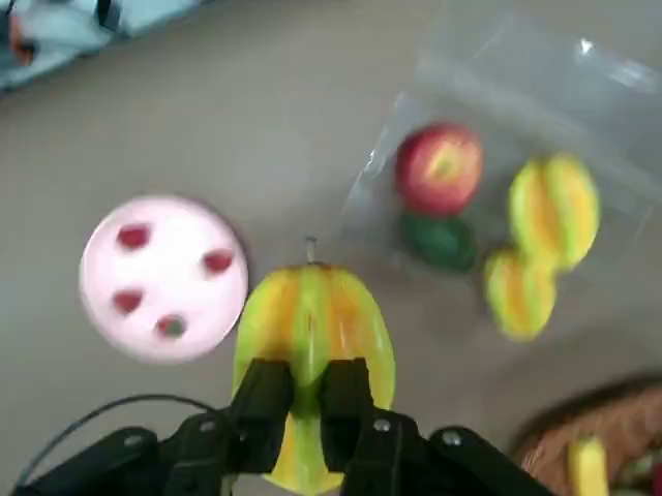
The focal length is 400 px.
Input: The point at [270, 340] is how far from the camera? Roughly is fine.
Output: About 15 centimeters.
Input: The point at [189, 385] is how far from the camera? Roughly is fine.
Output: About 53 centimeters.
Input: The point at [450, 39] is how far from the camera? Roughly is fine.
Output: About 45 centimeters.
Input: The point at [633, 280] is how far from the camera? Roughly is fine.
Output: About 51 centimeters.
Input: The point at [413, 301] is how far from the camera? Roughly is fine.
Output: About 51 centimeters.
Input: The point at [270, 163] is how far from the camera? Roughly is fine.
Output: About 48 centimeters.
